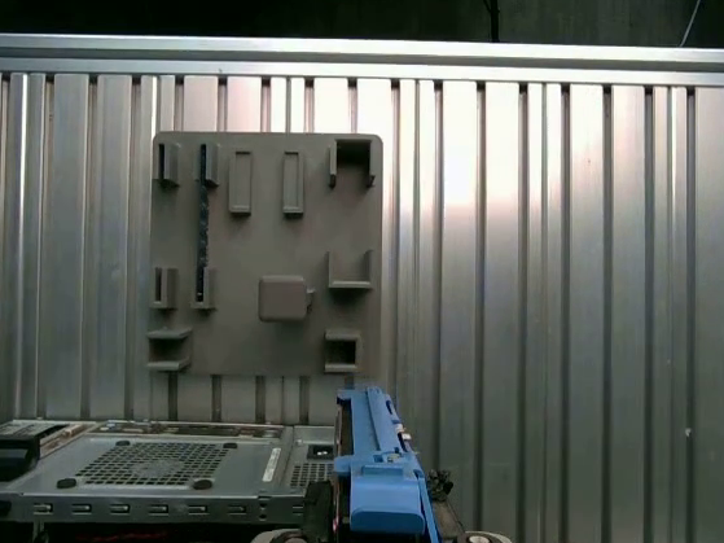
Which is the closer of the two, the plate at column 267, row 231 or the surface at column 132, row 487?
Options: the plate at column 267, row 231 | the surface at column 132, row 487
the surface at column 132, row 487
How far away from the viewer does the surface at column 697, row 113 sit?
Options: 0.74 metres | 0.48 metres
0.48 metres
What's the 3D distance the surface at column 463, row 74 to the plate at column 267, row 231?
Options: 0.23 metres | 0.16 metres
0.23 metres
